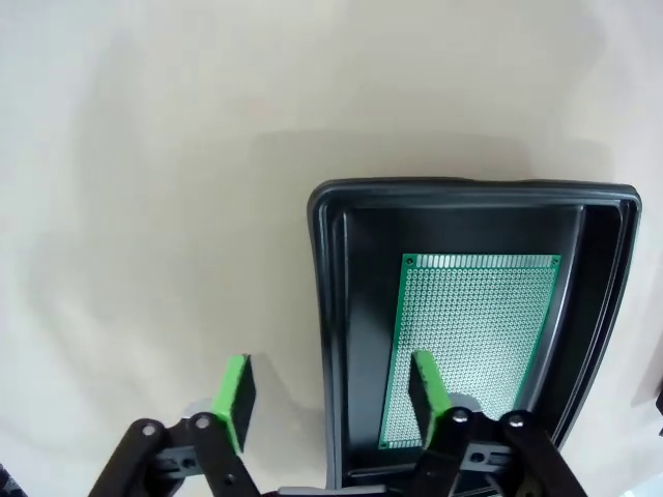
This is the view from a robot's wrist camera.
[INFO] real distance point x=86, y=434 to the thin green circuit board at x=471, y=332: 9.8 inches
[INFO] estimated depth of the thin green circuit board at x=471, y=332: 6.6 inches
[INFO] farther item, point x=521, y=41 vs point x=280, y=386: point x=280, y=386
